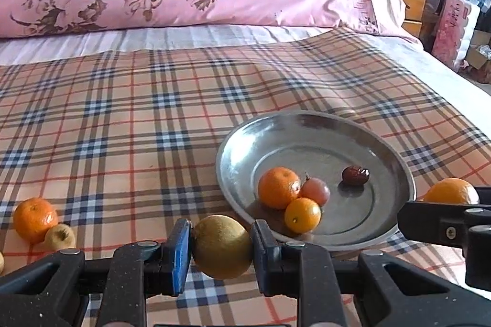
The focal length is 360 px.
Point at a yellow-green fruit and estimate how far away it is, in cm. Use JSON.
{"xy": [221, 239], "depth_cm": 13.3}
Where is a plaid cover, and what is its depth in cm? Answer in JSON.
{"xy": [118, 138], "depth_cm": 42.0}
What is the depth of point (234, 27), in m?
0.856
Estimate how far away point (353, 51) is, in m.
0.645
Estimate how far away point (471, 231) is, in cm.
9.3
